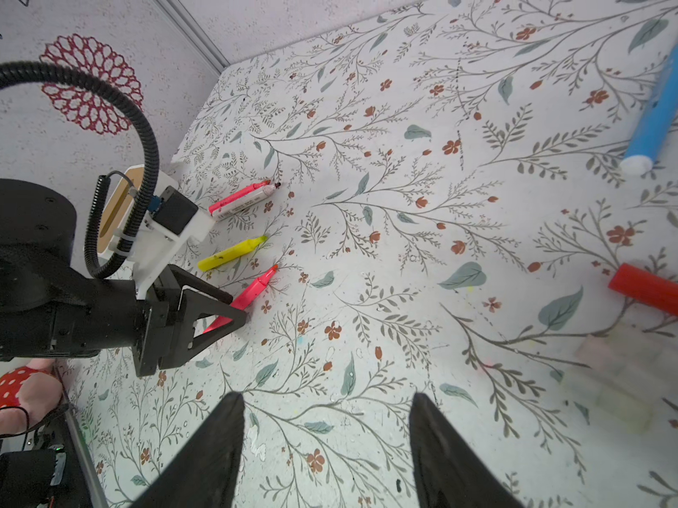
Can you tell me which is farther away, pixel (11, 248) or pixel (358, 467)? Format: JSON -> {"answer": "pixel (358, 467)"}
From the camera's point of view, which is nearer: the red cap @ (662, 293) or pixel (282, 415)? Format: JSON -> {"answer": "red cap @ (662, 293)"}
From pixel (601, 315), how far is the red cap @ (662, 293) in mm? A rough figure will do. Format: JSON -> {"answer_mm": 29}
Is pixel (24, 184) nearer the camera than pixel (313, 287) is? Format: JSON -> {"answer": true}
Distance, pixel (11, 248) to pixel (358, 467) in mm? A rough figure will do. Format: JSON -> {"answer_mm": 255}
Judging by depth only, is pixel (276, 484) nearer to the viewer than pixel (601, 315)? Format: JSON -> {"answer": false}
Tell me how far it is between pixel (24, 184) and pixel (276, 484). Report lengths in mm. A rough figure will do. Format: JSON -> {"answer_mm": 276}
